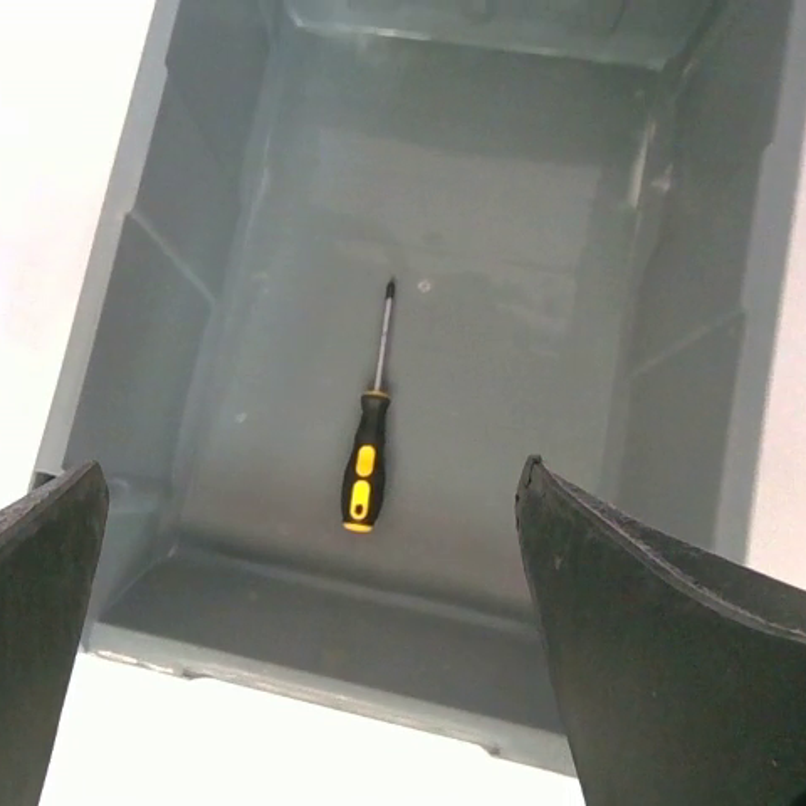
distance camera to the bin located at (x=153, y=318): 0.37 m.
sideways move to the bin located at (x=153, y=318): Left: 0.08 m.
